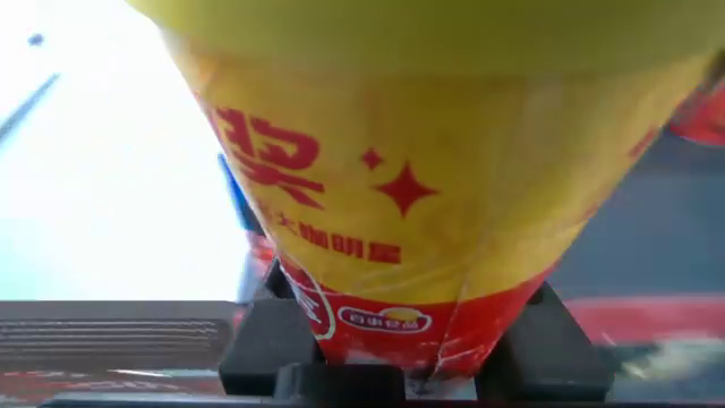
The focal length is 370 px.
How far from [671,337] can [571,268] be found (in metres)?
0.12

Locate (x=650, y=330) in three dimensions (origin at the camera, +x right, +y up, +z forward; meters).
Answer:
(0.260, -0.111, 0.335)

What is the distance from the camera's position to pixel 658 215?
0.38 metres

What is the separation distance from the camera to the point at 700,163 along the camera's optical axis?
0.45 m

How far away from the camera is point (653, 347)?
33.9cm

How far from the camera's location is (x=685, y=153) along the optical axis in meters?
0.46

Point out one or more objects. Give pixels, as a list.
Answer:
- canister (419,215)

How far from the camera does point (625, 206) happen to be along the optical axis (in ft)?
1.27

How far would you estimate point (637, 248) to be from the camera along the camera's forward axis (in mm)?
348

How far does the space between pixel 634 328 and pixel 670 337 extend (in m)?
0.05

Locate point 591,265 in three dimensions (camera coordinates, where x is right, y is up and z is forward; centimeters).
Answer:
(20.2, -5.1, 32.9)

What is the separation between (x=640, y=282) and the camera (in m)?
0.32

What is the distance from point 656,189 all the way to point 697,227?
54mm

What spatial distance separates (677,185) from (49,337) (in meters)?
0.66

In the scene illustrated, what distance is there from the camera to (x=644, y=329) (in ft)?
1.09
